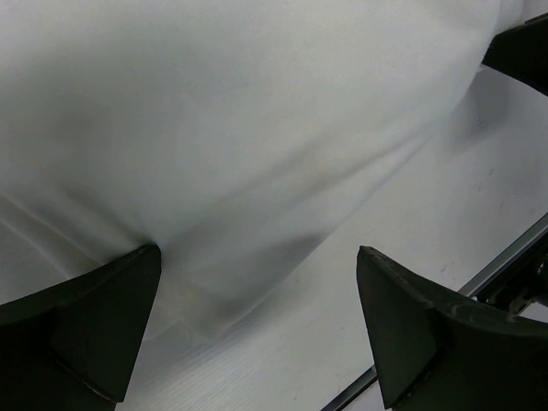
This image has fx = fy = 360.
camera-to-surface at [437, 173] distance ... 242 mm
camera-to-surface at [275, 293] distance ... 200 mm
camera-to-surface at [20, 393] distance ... 69 mm
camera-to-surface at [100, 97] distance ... 123 mm
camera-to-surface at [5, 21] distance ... 102 mm
